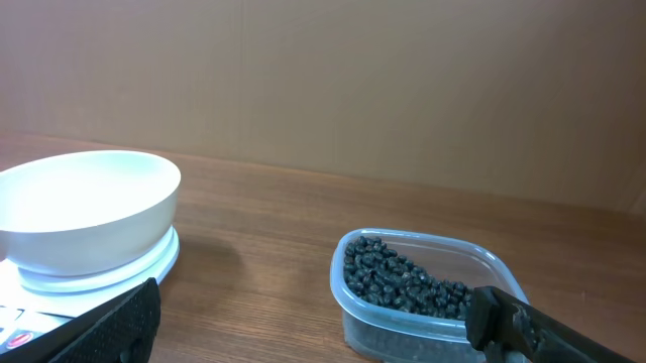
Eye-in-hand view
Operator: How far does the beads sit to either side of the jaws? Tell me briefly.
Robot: It's 7.4 cm right.
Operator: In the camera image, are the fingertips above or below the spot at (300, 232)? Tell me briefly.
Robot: In the camera image, the fingertips are below the spot at (300, 232).
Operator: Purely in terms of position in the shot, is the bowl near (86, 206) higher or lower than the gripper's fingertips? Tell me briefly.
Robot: The bowl near (86, 206) is higher in the shot.
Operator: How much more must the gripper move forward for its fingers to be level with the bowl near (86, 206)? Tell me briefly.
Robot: 24.6 cm or so.
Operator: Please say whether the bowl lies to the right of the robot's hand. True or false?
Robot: false
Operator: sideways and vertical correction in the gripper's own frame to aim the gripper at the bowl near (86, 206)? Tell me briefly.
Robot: You'd move 26.4 cm left and 10.6 cm down.
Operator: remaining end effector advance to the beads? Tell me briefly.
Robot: About 15.4 cm.
